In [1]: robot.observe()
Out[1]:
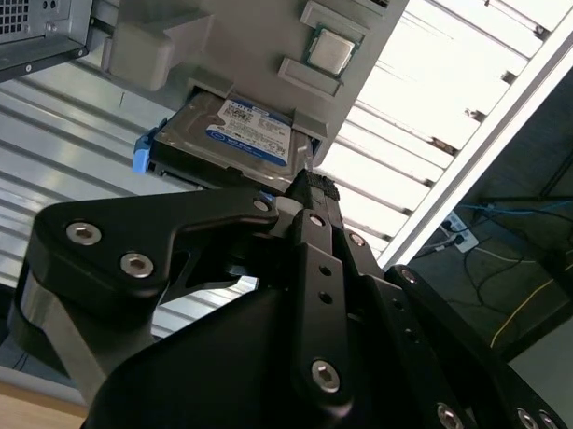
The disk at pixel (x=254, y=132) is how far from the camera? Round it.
~11 in.
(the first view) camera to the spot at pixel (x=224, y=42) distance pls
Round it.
~13 in.
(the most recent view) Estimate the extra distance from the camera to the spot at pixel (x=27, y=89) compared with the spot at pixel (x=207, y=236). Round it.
~10 in.
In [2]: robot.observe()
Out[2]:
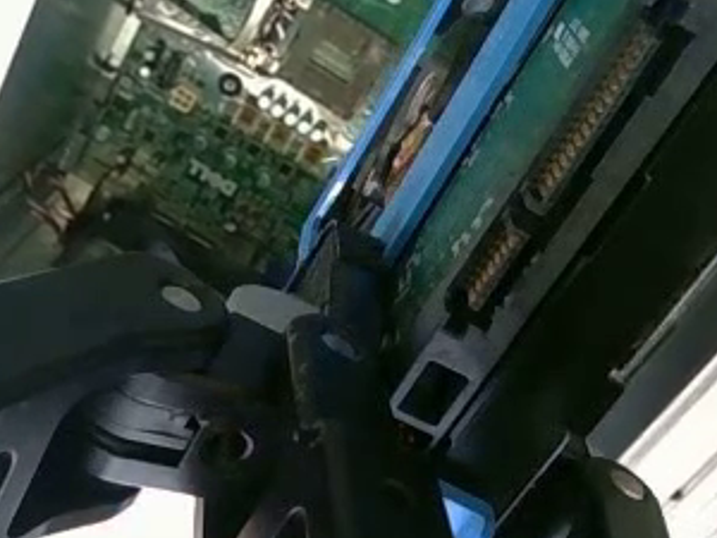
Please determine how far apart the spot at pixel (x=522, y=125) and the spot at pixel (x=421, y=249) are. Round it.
~1 in.
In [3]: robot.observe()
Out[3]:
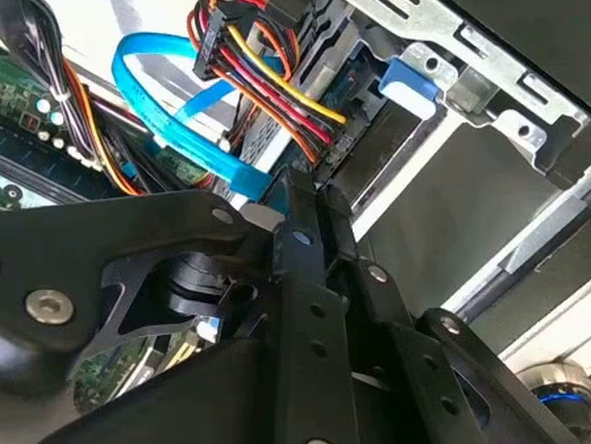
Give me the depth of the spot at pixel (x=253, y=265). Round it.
~5 in.
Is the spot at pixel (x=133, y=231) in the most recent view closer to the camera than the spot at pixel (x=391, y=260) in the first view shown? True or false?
True.
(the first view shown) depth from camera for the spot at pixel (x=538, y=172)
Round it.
~49 in.
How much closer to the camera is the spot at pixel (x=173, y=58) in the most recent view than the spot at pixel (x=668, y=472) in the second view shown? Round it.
10 in.
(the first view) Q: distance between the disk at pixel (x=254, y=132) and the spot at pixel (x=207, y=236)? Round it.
~8 in.
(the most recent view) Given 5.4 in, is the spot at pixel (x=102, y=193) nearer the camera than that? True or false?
False.
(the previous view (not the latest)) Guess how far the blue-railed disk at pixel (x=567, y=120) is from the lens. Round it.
~5 in.
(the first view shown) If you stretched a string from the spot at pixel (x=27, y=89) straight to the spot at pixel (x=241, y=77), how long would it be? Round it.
~8 in.
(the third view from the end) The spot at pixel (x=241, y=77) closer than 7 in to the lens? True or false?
False.
